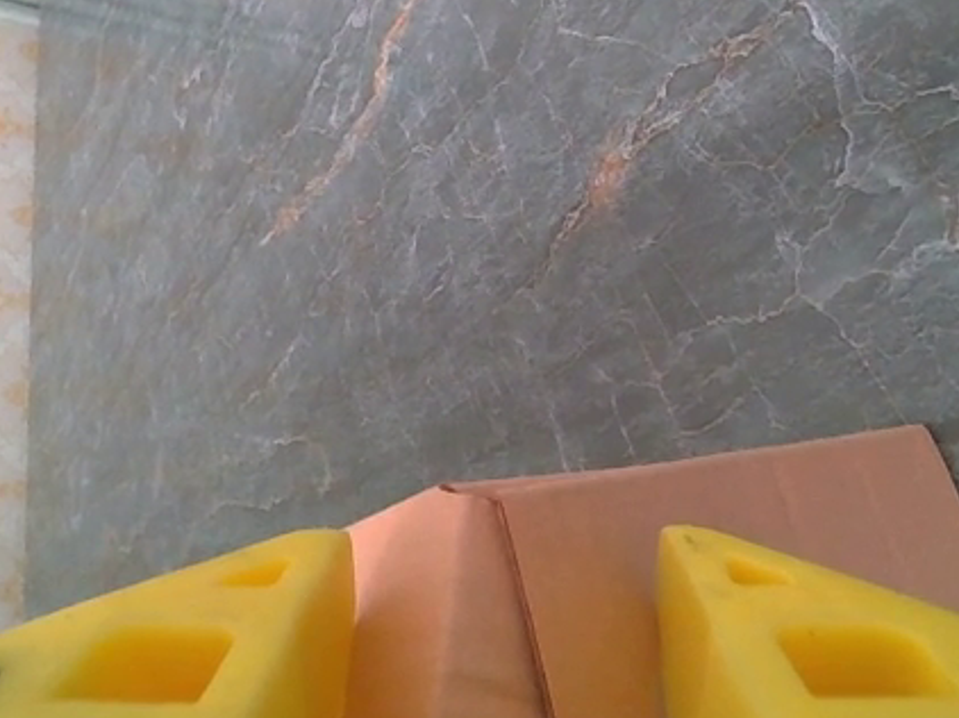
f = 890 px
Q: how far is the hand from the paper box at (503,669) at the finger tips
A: roughly 0.5 in
